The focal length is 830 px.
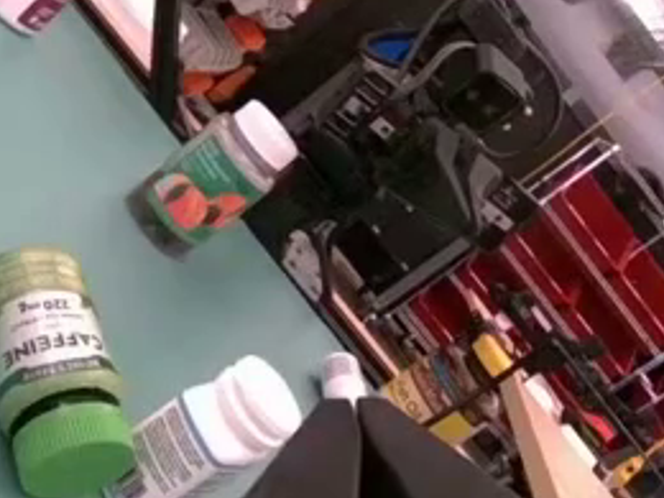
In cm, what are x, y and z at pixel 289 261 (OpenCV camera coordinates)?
(-4.1, 1.3, 77.9)

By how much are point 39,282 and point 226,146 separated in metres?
0.248

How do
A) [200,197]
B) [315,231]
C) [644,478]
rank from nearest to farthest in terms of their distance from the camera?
[200,197] → [315,231] → [644,478]

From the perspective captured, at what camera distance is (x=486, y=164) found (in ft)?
1.947

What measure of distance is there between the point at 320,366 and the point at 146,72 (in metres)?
0.310

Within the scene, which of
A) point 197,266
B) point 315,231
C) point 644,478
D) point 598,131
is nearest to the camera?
point 197,266

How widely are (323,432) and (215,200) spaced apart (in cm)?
48.2

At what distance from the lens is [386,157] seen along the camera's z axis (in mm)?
595

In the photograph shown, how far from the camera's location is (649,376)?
4155 mm

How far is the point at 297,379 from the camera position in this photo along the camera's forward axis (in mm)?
644

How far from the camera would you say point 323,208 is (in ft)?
2.456

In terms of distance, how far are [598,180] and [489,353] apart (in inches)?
150.34

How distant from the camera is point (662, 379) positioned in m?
4.134

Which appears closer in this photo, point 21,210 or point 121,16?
point 21,210

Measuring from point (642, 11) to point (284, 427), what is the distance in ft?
13.753

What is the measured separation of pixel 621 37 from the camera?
4.189 metres

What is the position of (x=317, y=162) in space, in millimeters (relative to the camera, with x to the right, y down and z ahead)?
(-14, -76, 736)

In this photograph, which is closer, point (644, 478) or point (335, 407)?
point (335, 407)

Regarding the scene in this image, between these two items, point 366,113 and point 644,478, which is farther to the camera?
point 644,478

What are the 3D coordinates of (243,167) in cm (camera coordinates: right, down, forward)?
(-6.0, -5.4, 55.8)

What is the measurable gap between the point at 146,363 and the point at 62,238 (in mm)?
86

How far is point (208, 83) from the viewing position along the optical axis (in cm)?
345.1

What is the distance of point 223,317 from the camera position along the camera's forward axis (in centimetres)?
59.6
